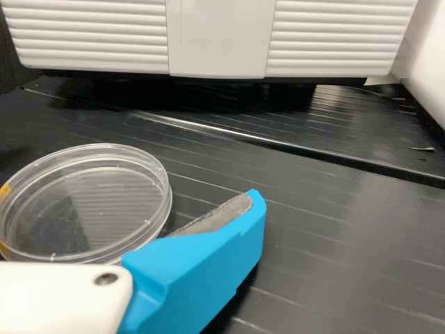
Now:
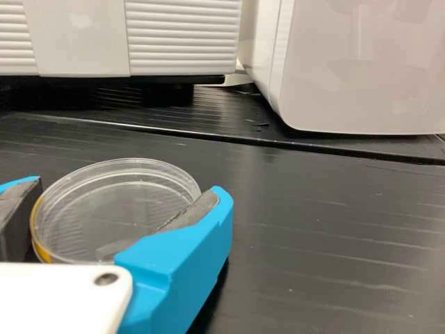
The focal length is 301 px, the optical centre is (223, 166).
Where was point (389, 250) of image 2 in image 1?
out of view
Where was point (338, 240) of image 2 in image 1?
out of view
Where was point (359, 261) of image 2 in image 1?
out of view
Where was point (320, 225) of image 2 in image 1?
out of view
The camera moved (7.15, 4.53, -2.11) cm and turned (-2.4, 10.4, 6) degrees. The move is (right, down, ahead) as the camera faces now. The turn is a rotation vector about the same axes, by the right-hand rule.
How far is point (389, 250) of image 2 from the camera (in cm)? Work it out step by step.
Match in image 1: out of view, so can't triangulate
Estimated depth ≈ 13.1 cm
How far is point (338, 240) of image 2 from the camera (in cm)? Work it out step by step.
Match in image 1: out of view, so can't triangulate
Estimated depth ≈ 13.3 cm
